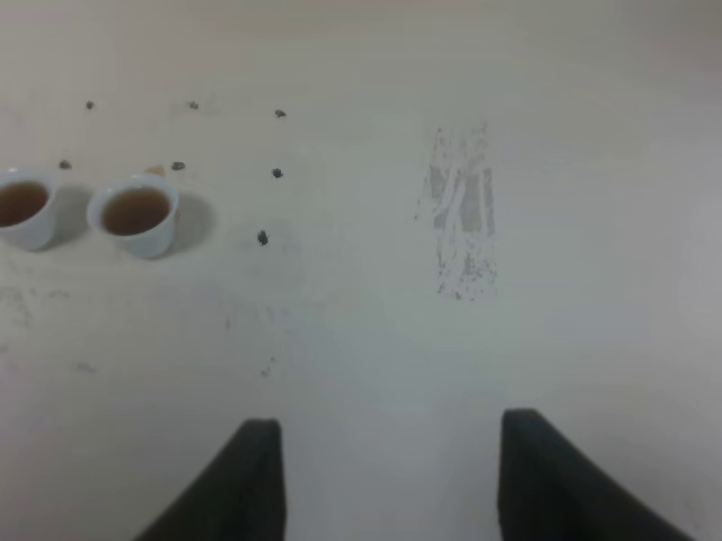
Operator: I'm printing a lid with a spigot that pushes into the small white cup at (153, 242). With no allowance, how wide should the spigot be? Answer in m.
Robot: 0.050 m
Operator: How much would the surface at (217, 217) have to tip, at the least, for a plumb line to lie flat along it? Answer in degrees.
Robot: 90 deg
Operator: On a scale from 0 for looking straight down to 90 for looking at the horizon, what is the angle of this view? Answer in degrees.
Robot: 39 deg
